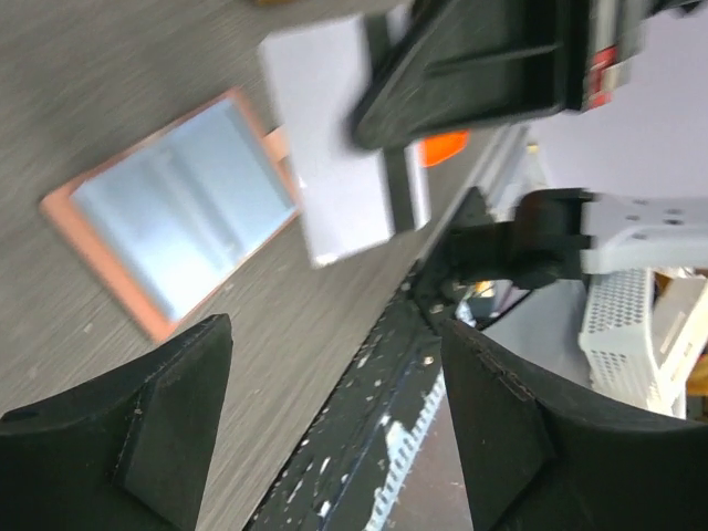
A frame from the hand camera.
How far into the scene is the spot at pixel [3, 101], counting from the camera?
24.5 centimetres
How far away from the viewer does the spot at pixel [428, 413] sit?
49.2 centimetres
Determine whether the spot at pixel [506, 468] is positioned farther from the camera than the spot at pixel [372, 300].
Nope
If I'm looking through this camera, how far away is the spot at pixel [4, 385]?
23.5 centimetres
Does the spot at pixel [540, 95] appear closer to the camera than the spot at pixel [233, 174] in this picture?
Yep
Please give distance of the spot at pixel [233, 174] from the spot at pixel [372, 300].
18.1 centimetres
